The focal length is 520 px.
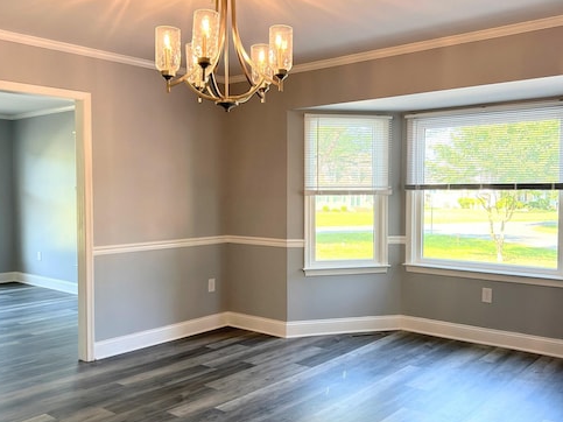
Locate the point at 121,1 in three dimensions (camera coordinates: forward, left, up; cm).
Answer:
(313, 95, 124)

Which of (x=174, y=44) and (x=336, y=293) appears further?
(x=336, y=293)

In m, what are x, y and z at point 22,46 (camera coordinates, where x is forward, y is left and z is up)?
(3.87, 1.89, 1.20)

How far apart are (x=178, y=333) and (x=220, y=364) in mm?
900

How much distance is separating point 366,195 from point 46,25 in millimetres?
3017

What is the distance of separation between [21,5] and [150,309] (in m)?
2.61

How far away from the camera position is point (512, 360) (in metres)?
4.09

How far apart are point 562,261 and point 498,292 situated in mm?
582

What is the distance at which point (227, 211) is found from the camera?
5.29 metres

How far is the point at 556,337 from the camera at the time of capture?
13.7ft

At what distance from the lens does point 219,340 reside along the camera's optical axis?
4.79 m

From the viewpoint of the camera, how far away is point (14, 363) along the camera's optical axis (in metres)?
4.22

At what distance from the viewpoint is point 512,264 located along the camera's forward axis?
14.7ft

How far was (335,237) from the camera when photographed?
500 centimetres

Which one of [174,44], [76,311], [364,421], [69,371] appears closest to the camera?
[174,44]

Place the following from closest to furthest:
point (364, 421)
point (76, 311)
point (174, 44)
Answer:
1. point (174, 44)
2. point (364, 421)
3. point (76, 311)

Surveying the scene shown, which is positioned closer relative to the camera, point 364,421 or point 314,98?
point 364,421

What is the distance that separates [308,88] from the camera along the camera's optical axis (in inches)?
186

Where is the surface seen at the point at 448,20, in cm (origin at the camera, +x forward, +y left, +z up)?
(346, -113, 129)

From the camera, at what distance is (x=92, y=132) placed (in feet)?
13.9

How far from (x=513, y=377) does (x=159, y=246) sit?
3113mm

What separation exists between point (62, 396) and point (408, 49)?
3.58 metres

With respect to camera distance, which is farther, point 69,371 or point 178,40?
point 69,371
